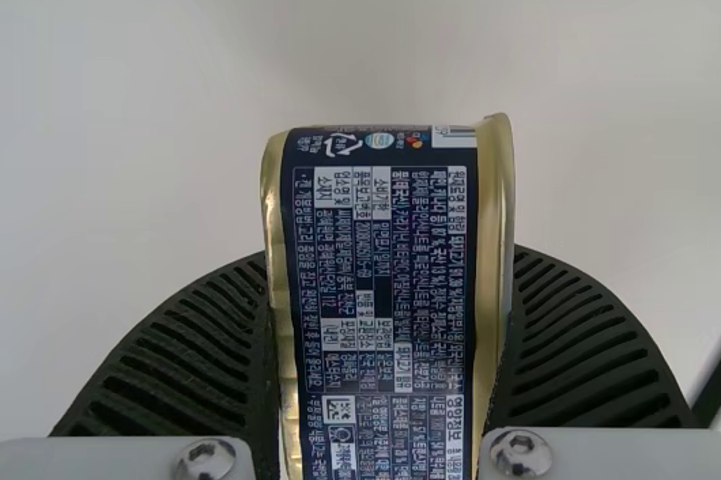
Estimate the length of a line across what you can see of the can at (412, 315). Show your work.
True size ≈ 4.5 cm
Edges: (273, 324), (509, 310)
Size in the image = √((509 − 273)² + (324 − 310)²) = 236 px
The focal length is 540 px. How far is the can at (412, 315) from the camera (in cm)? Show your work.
Distance from the camera = focal length × true size ÷ size in the image = 540 × 4.5 ÷ 236 = 10.3 cm
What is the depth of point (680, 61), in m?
0.251
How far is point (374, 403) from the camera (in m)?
0.106
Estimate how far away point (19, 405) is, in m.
0.256
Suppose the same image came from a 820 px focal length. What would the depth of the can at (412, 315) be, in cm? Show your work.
Distance from the camera = focal length × true size ÷ size in the image = 820 × 4.5 ÷ 236 = 15.6 cm
